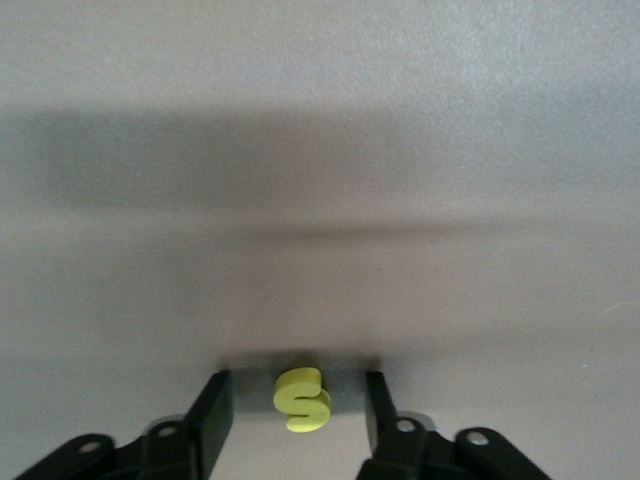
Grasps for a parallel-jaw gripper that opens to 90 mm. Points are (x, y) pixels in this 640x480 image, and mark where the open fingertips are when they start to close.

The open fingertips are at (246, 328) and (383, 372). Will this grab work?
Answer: No

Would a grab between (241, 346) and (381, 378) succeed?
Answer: No

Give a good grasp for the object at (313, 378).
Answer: [[248, 391], [358, 395]]

